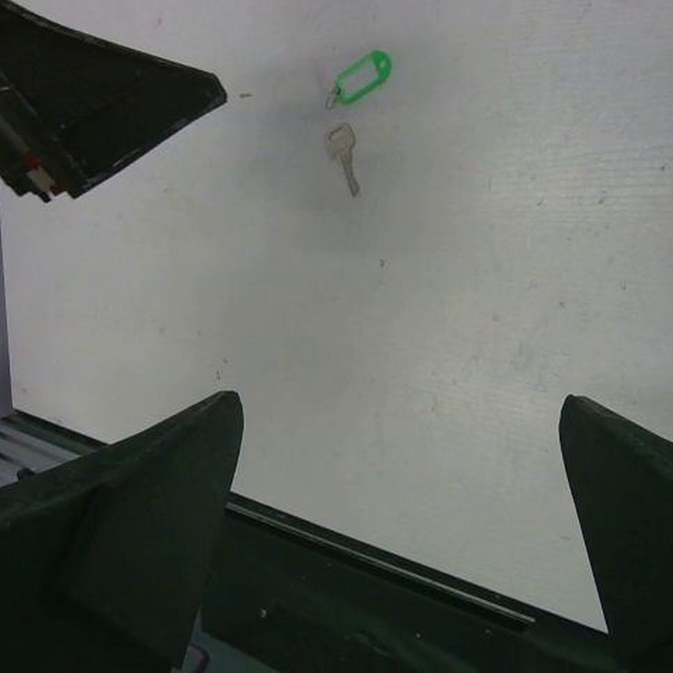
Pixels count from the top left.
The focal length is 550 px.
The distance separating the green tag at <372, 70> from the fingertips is 312 mm.
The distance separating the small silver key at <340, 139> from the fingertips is 306 mm.
